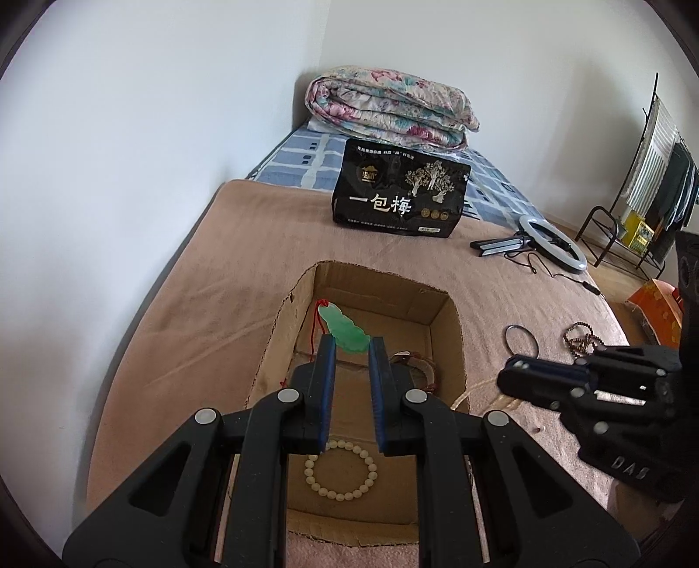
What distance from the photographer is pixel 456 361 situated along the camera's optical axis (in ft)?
0.777

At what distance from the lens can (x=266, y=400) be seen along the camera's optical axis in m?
0.074

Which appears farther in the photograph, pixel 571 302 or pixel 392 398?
pixel 571 302

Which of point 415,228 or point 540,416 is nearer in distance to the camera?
point 540,416

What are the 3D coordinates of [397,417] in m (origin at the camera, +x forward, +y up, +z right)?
(0.071, -0.042, 0.014)

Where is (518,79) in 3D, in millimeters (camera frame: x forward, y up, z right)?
(1049, 1180, 1012)

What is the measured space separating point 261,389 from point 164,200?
0.288m

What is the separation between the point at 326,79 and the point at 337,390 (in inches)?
39.85

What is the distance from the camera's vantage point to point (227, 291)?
312 millimetres

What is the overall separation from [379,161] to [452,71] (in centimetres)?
129.7

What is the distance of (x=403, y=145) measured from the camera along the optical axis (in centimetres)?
102.2

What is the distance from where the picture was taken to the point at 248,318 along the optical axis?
11.42 inches

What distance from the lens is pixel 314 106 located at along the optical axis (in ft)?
2.888

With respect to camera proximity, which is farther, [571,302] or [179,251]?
[571,302]

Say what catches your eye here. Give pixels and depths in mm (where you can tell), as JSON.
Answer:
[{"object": "pink blanket", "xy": [210, 280], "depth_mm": 318}, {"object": "green pendant", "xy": [345, 333], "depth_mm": 127}, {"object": "brown band", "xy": [420, 365]}, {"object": "box", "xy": [452, 332], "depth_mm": 262}, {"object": "pale bead bracelet", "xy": [341, 470]}]

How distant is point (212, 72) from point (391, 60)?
1.233m

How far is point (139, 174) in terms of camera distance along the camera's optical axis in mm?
227

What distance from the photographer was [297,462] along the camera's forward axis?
0.186m
